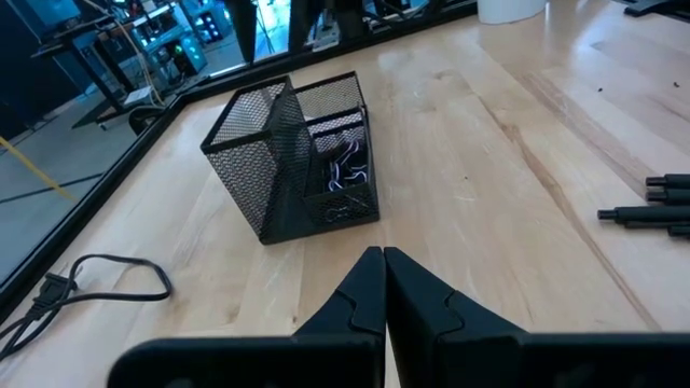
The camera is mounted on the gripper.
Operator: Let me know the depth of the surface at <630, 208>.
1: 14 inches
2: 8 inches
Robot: 2
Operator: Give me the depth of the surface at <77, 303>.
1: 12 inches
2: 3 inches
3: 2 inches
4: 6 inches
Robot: 1
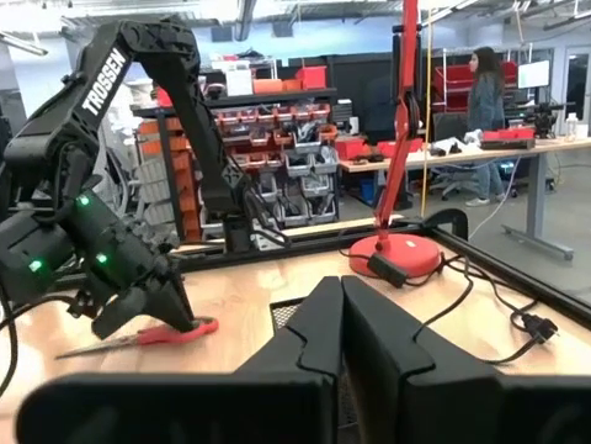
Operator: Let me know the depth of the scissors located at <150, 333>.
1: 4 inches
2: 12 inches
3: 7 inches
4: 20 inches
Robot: 4
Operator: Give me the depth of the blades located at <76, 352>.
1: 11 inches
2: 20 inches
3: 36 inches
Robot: 2
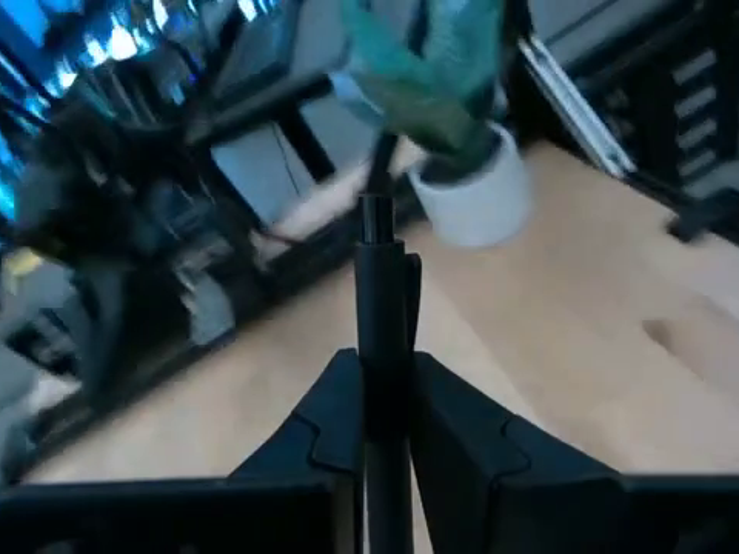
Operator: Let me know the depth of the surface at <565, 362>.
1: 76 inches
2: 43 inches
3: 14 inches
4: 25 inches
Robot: 3
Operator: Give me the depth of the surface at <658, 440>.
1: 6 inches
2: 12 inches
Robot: 2
